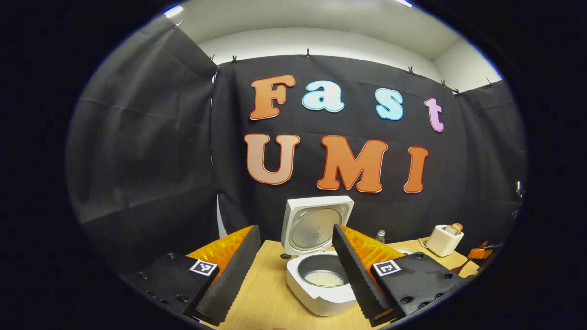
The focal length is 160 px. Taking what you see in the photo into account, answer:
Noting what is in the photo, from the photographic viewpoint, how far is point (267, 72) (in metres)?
0.82

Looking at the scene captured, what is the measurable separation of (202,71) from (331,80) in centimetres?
83.8

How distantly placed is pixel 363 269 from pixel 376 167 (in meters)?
0.79

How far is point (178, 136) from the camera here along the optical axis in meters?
0.60

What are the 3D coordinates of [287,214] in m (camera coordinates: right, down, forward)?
(-0.015, 0.149, 0.389)

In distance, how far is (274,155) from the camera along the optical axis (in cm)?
84.0

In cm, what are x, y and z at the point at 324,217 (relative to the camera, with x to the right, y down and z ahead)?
(9.7, 18.4, 44.4)

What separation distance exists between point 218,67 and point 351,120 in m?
1.06

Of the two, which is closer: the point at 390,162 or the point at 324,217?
the point at 324,217

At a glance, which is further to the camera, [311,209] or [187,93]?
[187,93]

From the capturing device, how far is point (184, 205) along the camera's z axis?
607 millimetres

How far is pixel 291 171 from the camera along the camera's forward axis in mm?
828

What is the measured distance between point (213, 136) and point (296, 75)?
68.1 centimetres

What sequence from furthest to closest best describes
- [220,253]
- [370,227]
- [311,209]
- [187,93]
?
[370,227] → [187,93] → [311,209] → [220,253]

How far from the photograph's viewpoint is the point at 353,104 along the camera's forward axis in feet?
2.47

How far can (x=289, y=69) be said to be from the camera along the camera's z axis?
80.1 cm

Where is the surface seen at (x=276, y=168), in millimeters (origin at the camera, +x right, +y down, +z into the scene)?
(-93, 23, 845)

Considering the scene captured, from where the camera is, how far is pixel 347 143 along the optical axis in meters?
0.76

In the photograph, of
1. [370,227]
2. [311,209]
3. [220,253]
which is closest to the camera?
[220,253]

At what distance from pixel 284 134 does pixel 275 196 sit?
15.66 inches

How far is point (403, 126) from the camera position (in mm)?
708

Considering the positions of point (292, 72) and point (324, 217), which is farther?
point (292, 72)

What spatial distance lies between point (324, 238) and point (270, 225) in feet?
1.71
